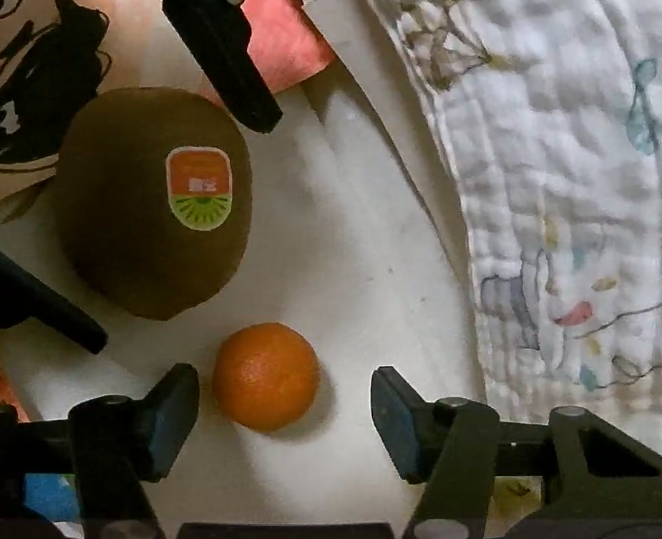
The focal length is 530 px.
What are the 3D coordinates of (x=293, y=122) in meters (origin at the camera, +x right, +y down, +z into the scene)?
(-0.014, -0.057, 0.204)

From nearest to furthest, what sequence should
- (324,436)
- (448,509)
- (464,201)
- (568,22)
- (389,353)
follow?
(448,509) < (568,22) < (464,201) < (324,436) < (389,353)

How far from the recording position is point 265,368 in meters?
0.159

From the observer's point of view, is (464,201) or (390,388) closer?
(390,388)

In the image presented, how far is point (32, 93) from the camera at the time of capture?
150 mm

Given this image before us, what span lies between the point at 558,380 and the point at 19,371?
0.158 m

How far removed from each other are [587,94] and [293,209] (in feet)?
0.382

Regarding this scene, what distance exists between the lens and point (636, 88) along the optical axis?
0.101 meters

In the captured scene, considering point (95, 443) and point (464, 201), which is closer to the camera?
point (95, 443)

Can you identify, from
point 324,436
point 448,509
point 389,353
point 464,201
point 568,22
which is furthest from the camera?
point 389,353

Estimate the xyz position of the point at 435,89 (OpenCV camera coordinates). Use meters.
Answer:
(0.030, -0.050, 0.142)

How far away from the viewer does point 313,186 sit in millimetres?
204

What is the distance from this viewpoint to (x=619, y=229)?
0.382ft

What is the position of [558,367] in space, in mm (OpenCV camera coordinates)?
(66, 28, 144)

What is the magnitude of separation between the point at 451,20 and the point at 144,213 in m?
0.094

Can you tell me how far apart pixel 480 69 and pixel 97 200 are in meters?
0.104

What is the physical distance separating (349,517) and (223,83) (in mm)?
158

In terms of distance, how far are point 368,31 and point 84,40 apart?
0.100 meters

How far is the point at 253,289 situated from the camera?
0.184m

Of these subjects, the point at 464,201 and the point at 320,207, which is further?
the point at 320,207

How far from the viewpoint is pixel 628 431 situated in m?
0.135

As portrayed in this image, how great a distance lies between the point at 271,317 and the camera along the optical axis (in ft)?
0.609

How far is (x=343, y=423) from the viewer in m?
0.195
